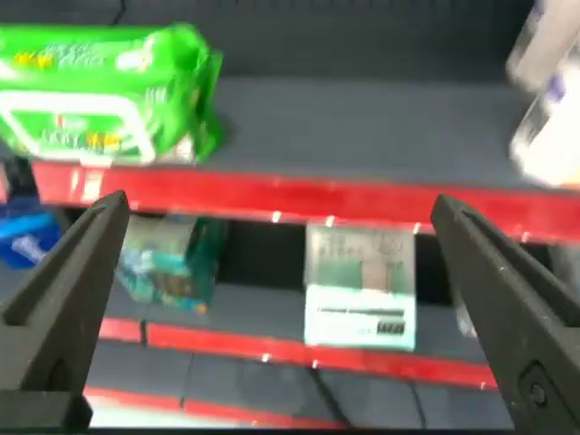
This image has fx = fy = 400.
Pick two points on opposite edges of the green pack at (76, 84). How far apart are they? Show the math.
True size ≈ 10.8 cm
Endpoints: (76, 159), (77, 25)
Size in pixels = √((77 − 76)² + (159 − 25)²) = 134 px
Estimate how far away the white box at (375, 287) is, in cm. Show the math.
True size ≈ 17.6 cm
Endpoints: (304, 286), (415, 289)
Size in pixels = √((415 − 304)² + (289 − 286)²) = 111 px
Depth = focal length × true size / size in pixels = 400 × 17.6 / 111 = 63.4 cm
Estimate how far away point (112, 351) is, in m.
1.04
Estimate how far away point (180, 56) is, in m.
0.28
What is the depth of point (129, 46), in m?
0.29
